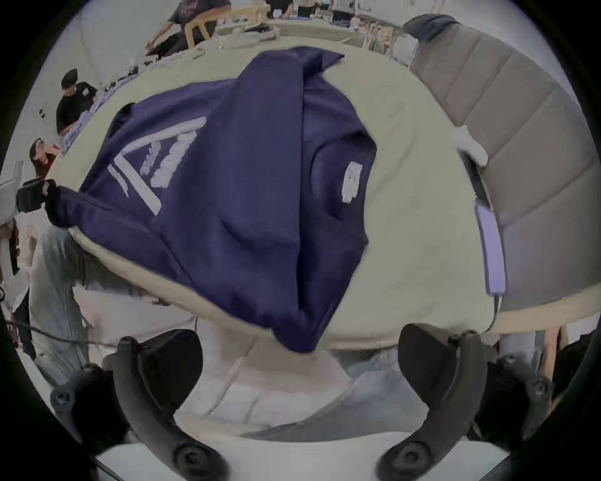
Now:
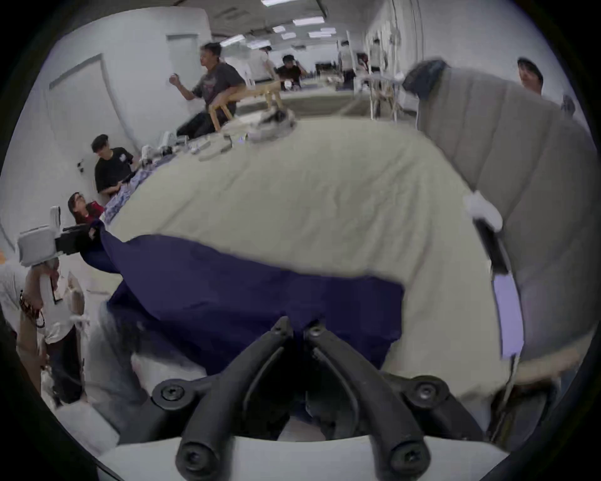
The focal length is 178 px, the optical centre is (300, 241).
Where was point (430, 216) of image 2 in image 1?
[416, 128]
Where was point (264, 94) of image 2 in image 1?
[250, 13]
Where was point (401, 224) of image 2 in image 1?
[386, 123]
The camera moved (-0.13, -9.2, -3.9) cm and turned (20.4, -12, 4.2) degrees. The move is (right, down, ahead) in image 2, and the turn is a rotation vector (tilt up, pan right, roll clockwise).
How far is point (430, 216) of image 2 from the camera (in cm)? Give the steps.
Match in image 1: (416, 128)
Lens distortion: too large to triangulate
Estimated depth ≈ 30.1 cm
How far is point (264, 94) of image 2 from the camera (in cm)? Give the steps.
Match in image 1: (250, 13)
Lens distortion: too large to triangulate
Estimated depth ≈ 106.3 cm
